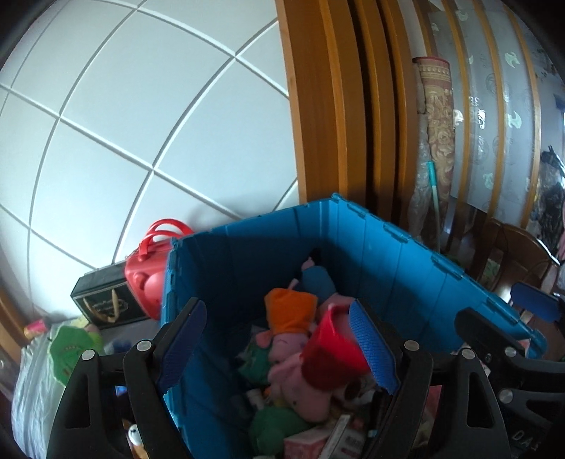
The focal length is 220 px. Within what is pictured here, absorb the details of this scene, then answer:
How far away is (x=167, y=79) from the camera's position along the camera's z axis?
0.44 metres

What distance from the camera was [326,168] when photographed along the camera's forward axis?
630 millimetres

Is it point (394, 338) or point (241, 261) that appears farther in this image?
point (241, 261)

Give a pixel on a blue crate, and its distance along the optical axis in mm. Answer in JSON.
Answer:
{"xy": [406, 268], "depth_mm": 337}

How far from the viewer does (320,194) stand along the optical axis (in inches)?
26.06

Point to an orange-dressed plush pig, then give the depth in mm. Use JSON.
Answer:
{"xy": [291, 311], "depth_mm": 434}

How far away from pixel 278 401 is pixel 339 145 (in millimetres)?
661

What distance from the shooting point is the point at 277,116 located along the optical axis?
0.61 metres

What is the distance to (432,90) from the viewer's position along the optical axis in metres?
0.59

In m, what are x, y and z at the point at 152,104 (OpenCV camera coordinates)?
(-0.364, -0.393, 0.458)

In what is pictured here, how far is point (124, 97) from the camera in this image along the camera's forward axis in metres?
0.41

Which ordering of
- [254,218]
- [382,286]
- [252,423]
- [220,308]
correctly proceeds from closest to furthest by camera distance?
[252,423] → [382,286] → [254,218] → [220,308]

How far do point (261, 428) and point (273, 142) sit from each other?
2.355 feet

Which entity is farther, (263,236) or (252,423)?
(263,236)

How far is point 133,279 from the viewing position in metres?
0.50

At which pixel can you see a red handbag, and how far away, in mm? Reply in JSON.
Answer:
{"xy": [148, 268], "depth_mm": 496}

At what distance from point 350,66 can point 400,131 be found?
1.055ft

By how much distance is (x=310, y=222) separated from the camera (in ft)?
1.77

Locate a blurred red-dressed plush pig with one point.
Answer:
[328, 357]

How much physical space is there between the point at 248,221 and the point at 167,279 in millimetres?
229

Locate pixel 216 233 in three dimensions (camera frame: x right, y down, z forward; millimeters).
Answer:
(-137, -16, 467)
